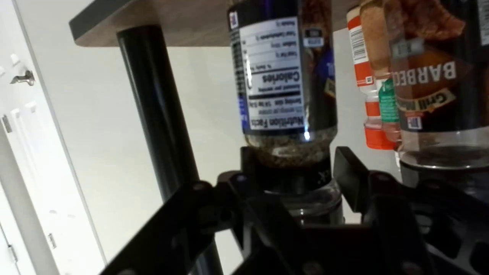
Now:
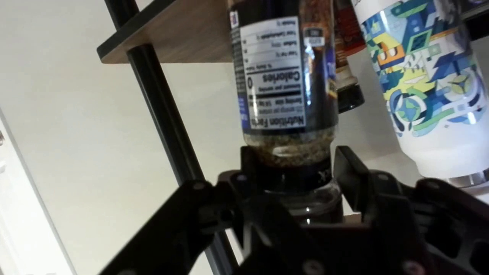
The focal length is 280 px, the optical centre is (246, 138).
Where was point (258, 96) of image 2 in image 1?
moved
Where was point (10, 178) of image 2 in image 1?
[38, 118]
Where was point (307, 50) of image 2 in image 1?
moved
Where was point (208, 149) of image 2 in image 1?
[235, 136]
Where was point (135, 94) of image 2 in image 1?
hidden
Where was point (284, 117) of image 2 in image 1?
moved
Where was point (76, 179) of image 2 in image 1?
[97, 134]
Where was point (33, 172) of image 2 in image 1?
[58, 118]
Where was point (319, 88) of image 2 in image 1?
moved
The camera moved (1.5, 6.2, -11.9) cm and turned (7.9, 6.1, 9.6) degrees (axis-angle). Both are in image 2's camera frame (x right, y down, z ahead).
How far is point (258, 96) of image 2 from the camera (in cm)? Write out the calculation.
In image 1: it moved, so can't triangulate
Depth by eye: about 13.6 cm
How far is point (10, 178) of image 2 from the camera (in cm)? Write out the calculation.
In image 1: (38, 118)
Lens distortion: small
With the camera's turn undone = (38, 118) rotated by (-7.9, -6.1, -9.6) degrees = (-12, 198)
Shift in x = -12 - 10 = -22 px
Pixels from centre = -12 - 246 = -258 px
Depth = (focal length * move right - pixels from centre * move ahead) / shift = (280 * 1.5 - (-258) * (-11.9)) / (-22) = (420 - 3070.2) / (-22) = -2650.2 / (-22) = 120.5 cm
